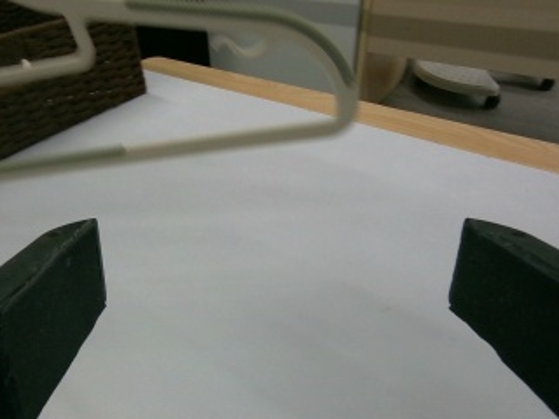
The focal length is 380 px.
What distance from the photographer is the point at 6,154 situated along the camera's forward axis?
39.8 cm

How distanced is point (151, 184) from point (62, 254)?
0.304 m

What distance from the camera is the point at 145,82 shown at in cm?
56.3

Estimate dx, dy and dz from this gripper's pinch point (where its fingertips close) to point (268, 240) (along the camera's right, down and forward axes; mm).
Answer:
(-7, 18, 191)

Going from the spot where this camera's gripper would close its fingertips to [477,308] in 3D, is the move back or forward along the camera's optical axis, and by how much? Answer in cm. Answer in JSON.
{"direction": "back", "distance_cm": 2.0}

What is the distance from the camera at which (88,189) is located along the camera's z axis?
1.173 feet

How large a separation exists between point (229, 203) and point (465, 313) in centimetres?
26.2

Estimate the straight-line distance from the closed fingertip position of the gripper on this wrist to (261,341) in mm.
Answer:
146

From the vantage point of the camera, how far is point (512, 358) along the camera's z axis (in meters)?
0.085

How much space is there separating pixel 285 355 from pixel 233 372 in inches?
1.30

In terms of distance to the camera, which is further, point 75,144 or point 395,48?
point 395,48

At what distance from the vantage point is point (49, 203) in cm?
34.2

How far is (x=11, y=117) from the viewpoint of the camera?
15.36 inches

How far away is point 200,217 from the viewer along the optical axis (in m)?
0.325

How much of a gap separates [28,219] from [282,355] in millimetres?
262

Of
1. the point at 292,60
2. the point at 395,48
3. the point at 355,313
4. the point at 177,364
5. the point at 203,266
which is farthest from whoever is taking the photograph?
the point at 292,60

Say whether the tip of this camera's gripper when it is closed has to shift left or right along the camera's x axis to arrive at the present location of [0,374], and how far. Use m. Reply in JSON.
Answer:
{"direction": "left", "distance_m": 0.042}

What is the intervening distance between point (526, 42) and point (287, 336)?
1.323 m

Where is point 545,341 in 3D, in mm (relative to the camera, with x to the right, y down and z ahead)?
(50, 25, 77)

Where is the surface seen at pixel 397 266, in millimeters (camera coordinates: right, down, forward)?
(84, 41, 283)

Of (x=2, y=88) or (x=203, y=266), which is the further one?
(x=2, y=88)

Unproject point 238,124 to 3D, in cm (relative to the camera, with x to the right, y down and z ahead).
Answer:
(-5.0, -10.1, 45.1)

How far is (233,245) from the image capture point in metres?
0.300

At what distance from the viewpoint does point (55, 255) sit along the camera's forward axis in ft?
0.232

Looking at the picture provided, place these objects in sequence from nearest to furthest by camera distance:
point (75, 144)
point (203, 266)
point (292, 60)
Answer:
point (203, 266) < point (75, 144) < point (292, 60)

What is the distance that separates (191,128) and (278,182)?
0.152 m

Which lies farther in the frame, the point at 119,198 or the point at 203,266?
the point at 119,198
